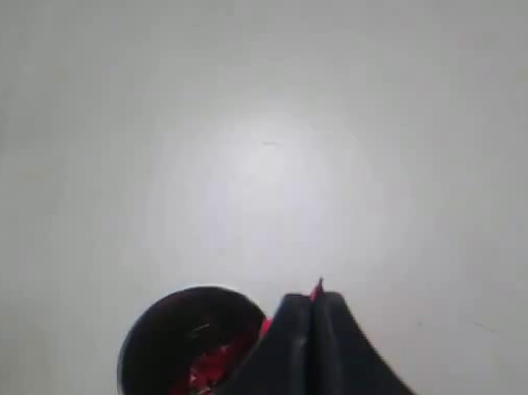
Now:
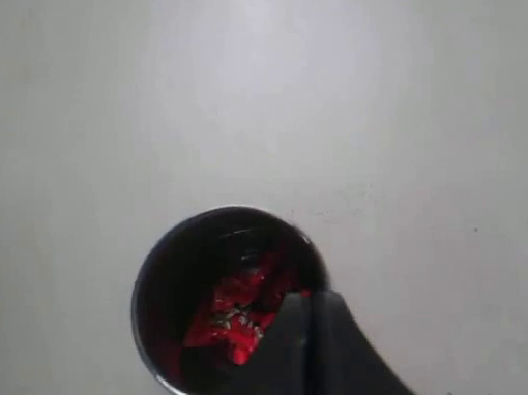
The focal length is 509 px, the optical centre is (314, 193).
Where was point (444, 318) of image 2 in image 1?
out of view
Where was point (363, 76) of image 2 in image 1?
[330, 200]
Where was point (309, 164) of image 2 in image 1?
[282, 269]
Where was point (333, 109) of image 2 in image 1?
[305, 225]
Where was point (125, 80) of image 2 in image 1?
[139, 201]
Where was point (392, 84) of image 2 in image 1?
[353, 207]
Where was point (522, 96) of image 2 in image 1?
[458, 218]
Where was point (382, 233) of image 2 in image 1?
hidden
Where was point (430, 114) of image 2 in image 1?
[383, 231]
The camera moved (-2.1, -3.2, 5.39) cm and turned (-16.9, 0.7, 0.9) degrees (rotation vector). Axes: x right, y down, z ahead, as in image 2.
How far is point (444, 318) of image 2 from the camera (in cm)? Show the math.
In image 1: out of view, so can't triangulate
Estimated depth: about 24.2 cm
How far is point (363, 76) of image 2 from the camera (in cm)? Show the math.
In image 1: (330, 200)
Lens distortion: small
Without the rotation = (330, 200) rotated by (16.9, -0.7, -0.9) degrees = (323, 46)
Disparity in x = 323 - 363 = -40 px
Pixels from centre = 323 - 314 = 9 px
Depth = (focal length * move right - pixels from centre * move ahead) / disparity = (509 * (-2.1) - 9 * 5.39) / (-40) = (-1068.9 - 48.51) / (-40) = -1117.41 / (-40) = 27.9 cm
